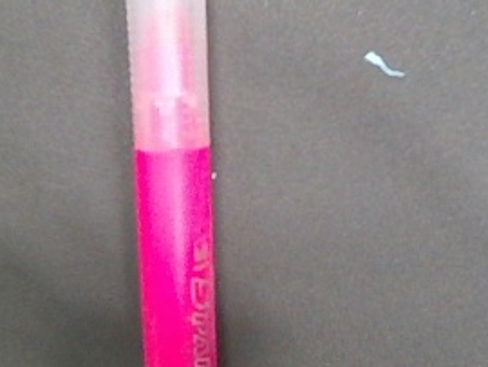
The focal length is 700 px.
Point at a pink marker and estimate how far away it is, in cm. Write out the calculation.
Position in the image: (176, 264)
Endpoints: (139, 270), (215, 267)
Apparent size = √((215 - 139)² + (270 - 267)²) = 76 px
Actual size ≈ 1.5 cm
Distance from the camera = focal length · actual size / apparent size = 700 · 1.5 / 76 = 13.8 cm
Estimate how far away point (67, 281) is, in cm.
15.7
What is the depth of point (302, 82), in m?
0.143
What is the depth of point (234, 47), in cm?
14.3
